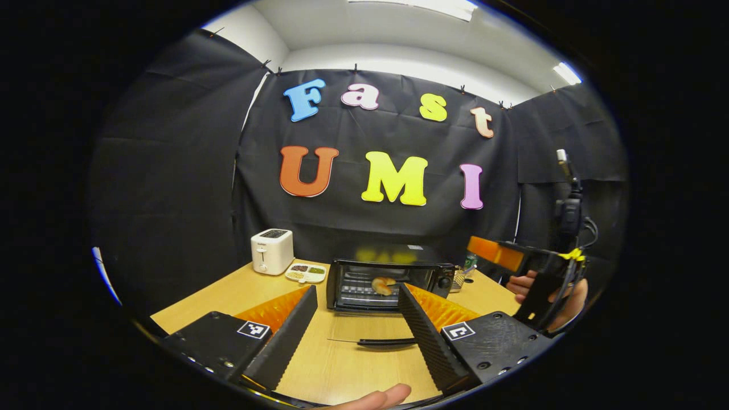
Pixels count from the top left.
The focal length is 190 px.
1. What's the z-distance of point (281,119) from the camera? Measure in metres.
Around 0.840 m.
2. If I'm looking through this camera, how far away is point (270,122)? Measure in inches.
Close to 32.5 in.
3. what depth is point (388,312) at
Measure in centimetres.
Somewhere near 41.9 cm.
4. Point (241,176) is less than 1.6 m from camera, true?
Yes
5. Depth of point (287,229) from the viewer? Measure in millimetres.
I'd estimate 868 mm.
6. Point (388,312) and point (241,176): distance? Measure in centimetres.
Approximately 97.1 cm.
